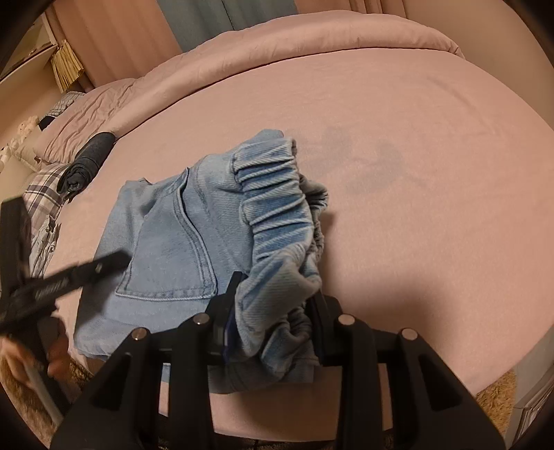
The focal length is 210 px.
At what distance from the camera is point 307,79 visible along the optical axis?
29.4cm

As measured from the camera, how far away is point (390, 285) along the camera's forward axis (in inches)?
4.39

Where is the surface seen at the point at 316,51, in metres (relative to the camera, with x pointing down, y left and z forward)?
(-0.436, -0.095, 0.385)

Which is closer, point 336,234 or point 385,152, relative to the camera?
point 336,234

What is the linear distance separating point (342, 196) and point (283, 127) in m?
0.125

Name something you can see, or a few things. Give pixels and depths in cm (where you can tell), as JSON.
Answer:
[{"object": "pink bed", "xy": [415, 172], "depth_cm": 14.3}, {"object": "dark grey rolled garment", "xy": [86, 159]}, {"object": "bunched elastic waistband", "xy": [273, 197], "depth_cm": 10.1}, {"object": "shaggy rug", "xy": [495, 391]}]

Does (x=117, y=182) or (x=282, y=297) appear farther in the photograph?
(x=117, y=182)

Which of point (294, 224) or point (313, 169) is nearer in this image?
point (294, 224)

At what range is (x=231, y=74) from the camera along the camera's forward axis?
0.446 metres

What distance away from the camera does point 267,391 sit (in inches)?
3.94

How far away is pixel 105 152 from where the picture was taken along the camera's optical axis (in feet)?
1.625

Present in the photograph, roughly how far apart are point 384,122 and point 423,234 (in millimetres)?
134

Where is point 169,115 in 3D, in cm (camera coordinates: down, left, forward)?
(-28.9, 27.4, 44.1)

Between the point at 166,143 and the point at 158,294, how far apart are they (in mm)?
303

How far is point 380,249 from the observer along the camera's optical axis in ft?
0.411

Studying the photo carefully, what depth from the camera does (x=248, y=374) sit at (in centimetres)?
9.1

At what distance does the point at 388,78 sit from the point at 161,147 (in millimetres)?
404

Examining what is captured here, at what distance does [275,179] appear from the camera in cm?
10.2
